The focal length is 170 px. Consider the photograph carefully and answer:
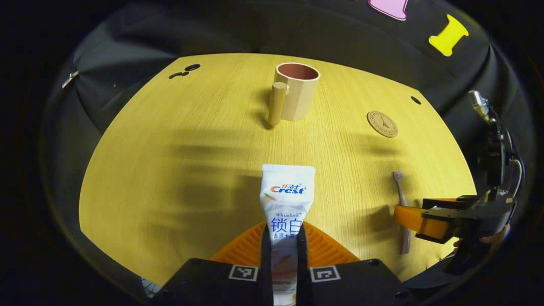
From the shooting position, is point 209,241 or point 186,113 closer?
point 209,241

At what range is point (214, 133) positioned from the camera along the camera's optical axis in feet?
0.819

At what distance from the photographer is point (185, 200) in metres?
0.186

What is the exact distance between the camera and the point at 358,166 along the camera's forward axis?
0.764ft

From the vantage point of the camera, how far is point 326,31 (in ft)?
1.100

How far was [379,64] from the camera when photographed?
39.1cm

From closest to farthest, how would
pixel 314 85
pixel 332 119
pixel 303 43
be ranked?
pixel 314 85 → pixel 332 119 → pixel 303 43

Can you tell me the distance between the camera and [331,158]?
23.8 cm

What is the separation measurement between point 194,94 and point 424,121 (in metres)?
0.637

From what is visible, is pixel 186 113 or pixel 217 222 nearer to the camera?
pixel 217 222

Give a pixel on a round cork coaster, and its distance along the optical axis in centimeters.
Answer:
(382, 123), 29.6 centimeters

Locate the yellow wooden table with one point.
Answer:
(164,169)

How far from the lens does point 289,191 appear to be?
0.399 ft

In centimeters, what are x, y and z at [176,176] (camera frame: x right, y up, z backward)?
(-13.6, -3.8, -20.4)

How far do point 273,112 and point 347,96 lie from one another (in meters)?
0.228

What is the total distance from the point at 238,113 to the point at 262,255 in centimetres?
24.9

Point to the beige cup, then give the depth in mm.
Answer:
[295, 91], 221 mm

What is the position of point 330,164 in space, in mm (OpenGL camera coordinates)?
(86, -19, -232)

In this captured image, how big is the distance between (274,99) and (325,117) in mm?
128

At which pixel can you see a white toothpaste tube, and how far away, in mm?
[287,190], 122 mm

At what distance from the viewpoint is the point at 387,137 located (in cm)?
27.5
